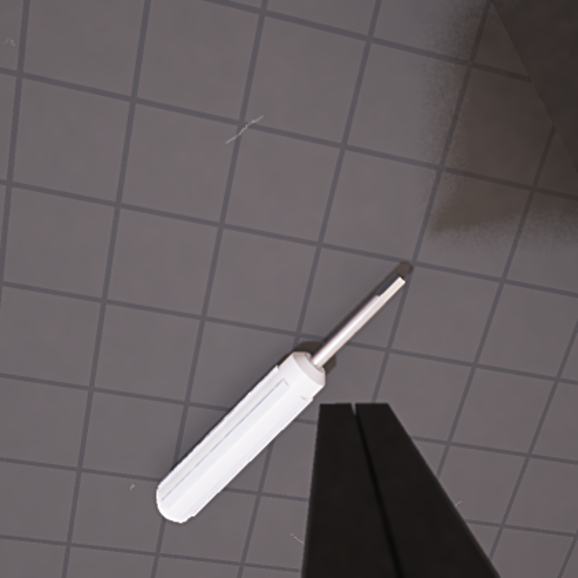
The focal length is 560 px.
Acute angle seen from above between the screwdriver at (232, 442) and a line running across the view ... 47 degrees
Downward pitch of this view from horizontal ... 70 degrees
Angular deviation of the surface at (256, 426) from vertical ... 82 degrees
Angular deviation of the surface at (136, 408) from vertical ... 90 degrees
